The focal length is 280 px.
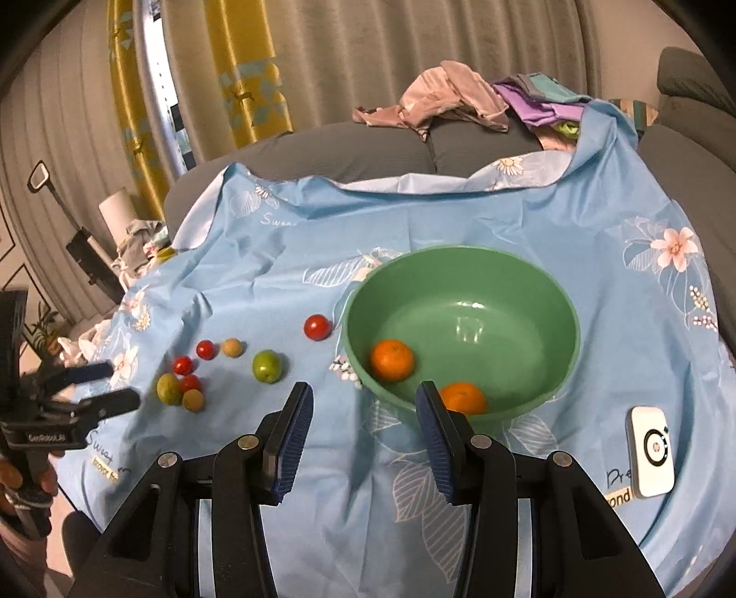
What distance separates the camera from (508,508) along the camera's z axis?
0.049 metres

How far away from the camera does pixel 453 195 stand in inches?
21.84

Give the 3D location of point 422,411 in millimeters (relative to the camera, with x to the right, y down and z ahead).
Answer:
(22, 38, 107)

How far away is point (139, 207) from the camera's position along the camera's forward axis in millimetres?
958

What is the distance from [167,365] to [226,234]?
0.372m

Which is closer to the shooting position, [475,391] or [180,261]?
[475,391]

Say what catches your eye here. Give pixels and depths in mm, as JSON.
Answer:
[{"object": "grey sofa", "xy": [349, 152], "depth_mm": 572}, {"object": "blue flowered cloth", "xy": [322, 239], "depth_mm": 523}, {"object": "green fruit", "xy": [266, 365], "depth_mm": 287}, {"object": "green bowl", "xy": [506, 294], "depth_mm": 286}]

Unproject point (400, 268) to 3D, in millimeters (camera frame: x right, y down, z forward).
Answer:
(37, -50, 298)

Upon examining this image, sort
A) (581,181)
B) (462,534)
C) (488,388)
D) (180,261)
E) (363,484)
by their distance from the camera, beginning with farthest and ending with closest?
1. (180,261)
2. (581,181)
3. (488,388)
4. (363,484)
5. (462,534)

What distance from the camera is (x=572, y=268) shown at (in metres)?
0.358

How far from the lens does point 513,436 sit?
0.204 meters

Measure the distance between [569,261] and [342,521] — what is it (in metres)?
0.474

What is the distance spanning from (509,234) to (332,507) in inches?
18.66

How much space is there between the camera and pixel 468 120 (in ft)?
1.683

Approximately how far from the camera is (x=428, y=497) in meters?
0.183

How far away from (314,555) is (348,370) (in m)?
0.168

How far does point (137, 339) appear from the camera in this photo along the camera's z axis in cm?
38.8

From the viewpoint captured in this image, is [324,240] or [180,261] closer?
[324,240]
